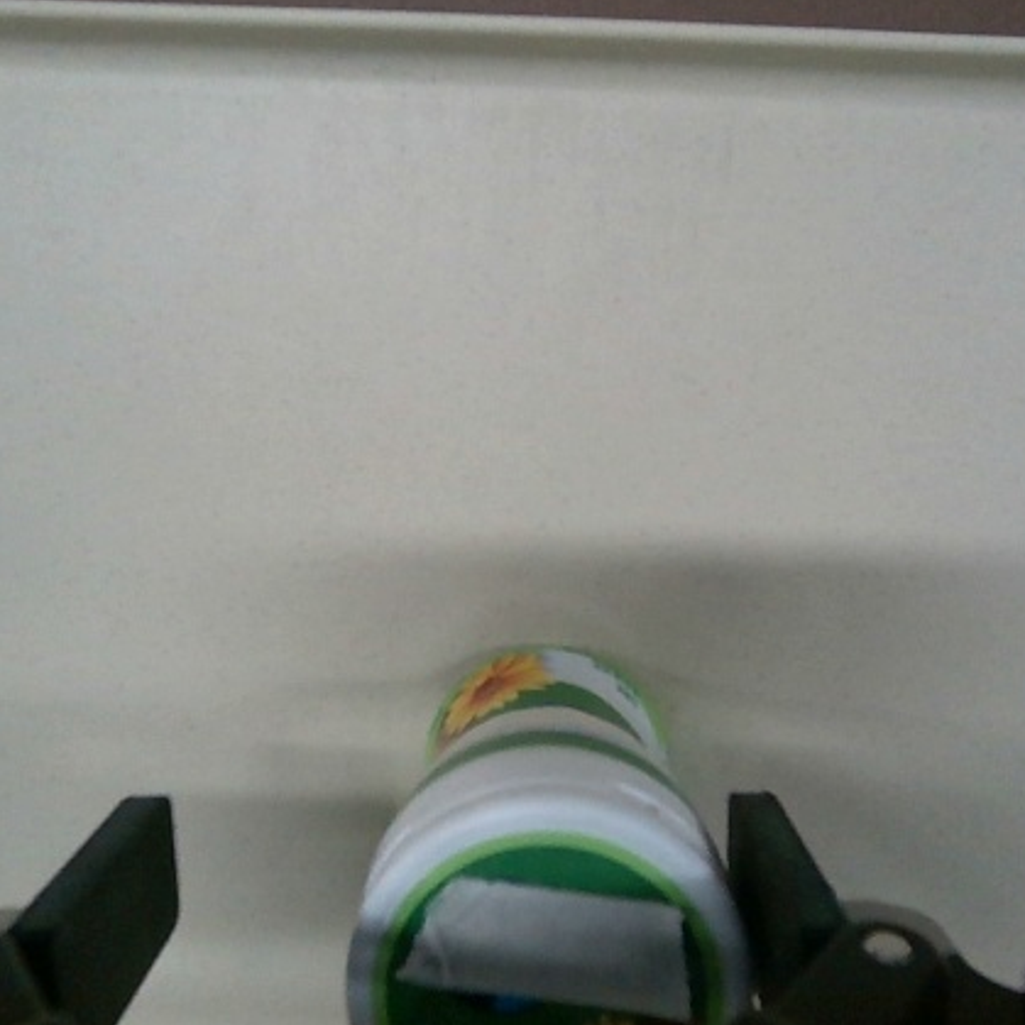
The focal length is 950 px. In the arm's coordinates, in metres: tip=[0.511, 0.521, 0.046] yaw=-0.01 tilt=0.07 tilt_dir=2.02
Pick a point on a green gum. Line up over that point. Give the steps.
Green gum: pixel (549, 869)
Spot straight below the gripper: (456, 802)
Error right in the image ≈ 0.015 m
Error up in the image ≈ 0.005 m, ignoring height (the point only appears below the landing spot because of the viewpoint)
Image right, in the arm's axes = (cos(yaw), sin(yaw)) = (cos(-0.01), sin(-0.01)) = (1.000, -0.010)
Image up, in the arm's axes = (-sin(yaw), cos(yaw)) = (0.010, 1.000)
Move = error right · image right + error up · image up = 0.015 · (1.000, -0.010) + 0.005 · (0.010, 1.000) = (0.015, 0.005) m
Goal = tip + move = (0.511, 0.521) + (0.015, 0.005) = (0.526, 0.526) m
Distance to move = √(0.015² + 0.005²) = 0.016 m
Lined up to begin with (within 0.02 m)? 0.016 < 0.02, so yes
